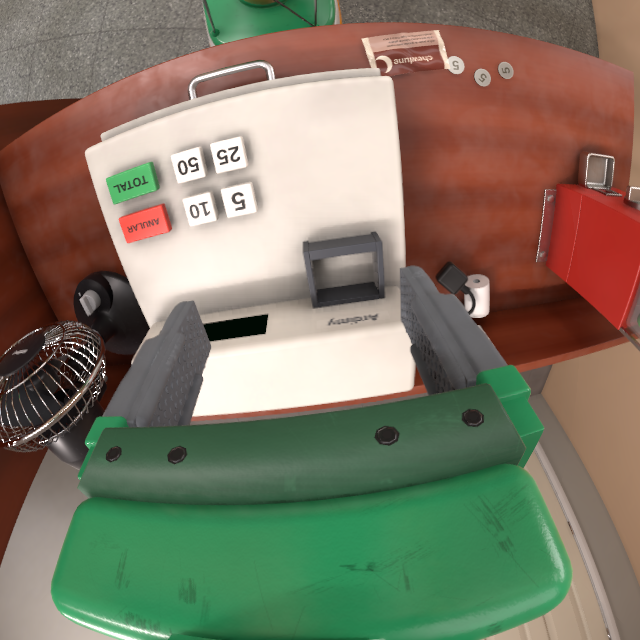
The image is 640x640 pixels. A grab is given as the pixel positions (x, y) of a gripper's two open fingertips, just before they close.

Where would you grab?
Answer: [[119, 229], [177, 214]]

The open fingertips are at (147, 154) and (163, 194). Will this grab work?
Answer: Yes

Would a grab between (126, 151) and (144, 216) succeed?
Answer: No

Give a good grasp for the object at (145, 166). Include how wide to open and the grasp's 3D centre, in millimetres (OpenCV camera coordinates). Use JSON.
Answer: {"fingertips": [[128, 162], [140, 202]], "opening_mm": 44, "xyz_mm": [-187, -139, 277]}

